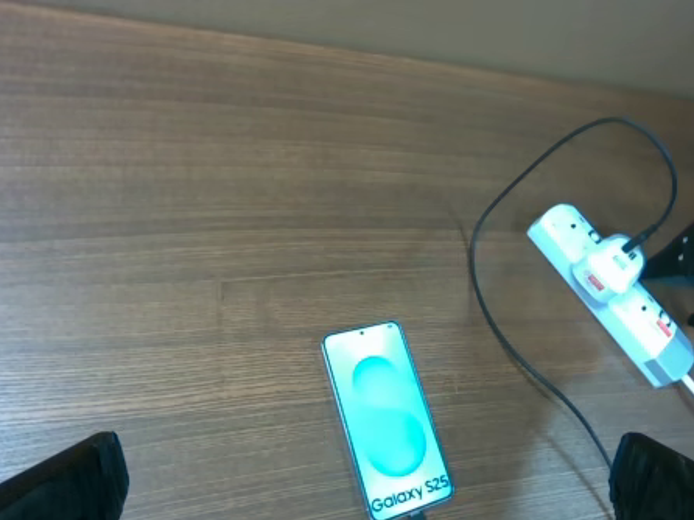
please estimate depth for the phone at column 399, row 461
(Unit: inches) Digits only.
15.2
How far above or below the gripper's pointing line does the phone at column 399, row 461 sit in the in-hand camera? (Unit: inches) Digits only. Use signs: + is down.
+8.7
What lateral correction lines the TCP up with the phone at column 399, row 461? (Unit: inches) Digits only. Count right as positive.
+0.8
